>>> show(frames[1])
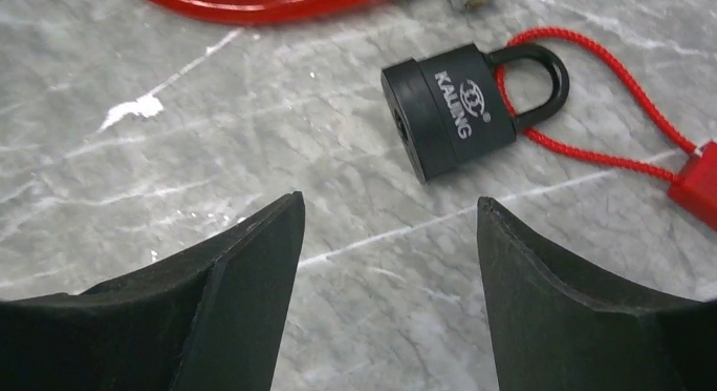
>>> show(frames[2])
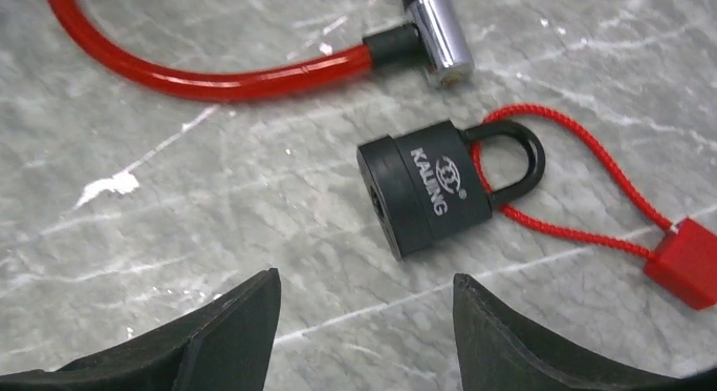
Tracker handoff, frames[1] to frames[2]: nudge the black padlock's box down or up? down
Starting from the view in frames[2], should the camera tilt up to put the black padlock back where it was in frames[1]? no
